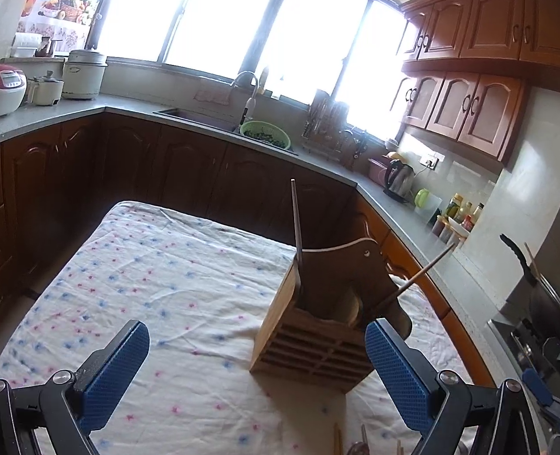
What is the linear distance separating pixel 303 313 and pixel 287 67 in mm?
1969

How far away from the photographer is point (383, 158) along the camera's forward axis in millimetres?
1779

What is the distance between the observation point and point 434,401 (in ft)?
0.190

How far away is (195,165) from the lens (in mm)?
1293

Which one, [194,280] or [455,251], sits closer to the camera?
[194,280]

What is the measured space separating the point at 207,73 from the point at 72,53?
99.2 cm

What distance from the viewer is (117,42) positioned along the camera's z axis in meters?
1.468

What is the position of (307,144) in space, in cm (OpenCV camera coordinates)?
(18.3, -53.6, 168.1)

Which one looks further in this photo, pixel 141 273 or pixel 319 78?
pixel 319 78

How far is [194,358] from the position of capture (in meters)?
0.270

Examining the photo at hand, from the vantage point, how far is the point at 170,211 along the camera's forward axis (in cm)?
51.3

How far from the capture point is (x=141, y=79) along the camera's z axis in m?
1.519

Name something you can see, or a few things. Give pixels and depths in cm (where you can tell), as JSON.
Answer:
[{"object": "kettle", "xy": [398, 179], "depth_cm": 147.4}, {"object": "metal spoon", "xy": [357, 453], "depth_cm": 21.3}, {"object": "wooden utensil holder", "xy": [311, 342], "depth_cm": 26.0}, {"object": "green basin", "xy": [265, 135]}, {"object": "U-shaped counter", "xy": [27, 119]}, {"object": "table", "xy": [163, 272], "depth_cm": 37.2}]

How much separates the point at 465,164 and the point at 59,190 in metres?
2.140

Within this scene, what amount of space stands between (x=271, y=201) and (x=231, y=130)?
0.517 m

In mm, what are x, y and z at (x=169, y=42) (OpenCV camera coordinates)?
(-781, -1419, 1552)

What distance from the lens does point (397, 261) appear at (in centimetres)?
92.9

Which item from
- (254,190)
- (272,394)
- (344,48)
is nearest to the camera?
(272,394)
